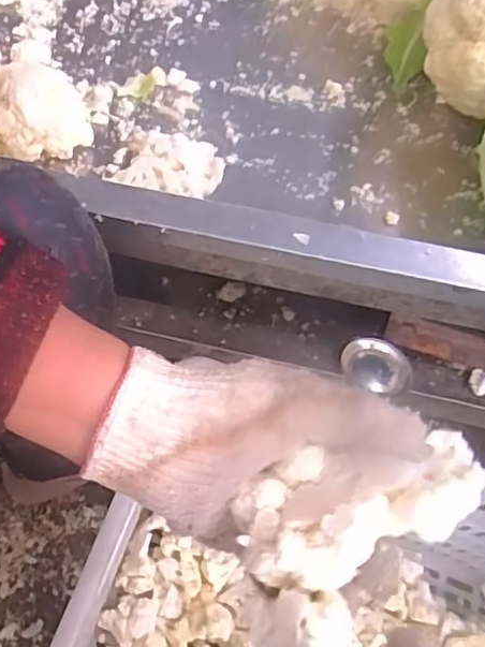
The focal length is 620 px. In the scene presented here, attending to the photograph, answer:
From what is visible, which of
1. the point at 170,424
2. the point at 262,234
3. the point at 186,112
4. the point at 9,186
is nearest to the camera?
the point at 170,424

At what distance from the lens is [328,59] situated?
648mm

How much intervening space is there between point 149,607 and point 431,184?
509 mm

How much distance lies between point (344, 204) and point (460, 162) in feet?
0.415

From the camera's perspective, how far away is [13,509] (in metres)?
0.726

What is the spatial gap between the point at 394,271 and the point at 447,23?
0.800 feet

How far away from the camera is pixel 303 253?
44.1 cm

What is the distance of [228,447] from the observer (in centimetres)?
27.8

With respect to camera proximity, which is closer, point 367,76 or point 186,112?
point 186,112

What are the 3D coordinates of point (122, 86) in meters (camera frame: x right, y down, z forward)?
(-0.115, -0.225, 0.574)

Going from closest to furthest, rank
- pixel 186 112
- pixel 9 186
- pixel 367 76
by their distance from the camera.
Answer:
pixel 9 186 → pixel 186 112 → pixel 367 76

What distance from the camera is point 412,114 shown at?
0.631 metres

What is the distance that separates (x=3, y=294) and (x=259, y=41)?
478 mm

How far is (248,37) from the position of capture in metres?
0.644

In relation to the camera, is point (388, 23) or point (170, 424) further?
point (388, 23)

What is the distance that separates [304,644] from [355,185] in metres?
0.398

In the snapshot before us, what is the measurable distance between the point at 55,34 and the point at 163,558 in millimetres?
571

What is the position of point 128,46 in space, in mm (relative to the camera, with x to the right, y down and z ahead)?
(-117, -279, 611)

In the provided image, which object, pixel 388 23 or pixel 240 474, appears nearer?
pixel 240 474

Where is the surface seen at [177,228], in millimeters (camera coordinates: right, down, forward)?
(-48, -67, 434)

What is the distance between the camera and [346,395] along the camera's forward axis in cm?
29.6

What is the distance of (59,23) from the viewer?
0.604m

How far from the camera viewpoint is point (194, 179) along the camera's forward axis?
504 millimetres
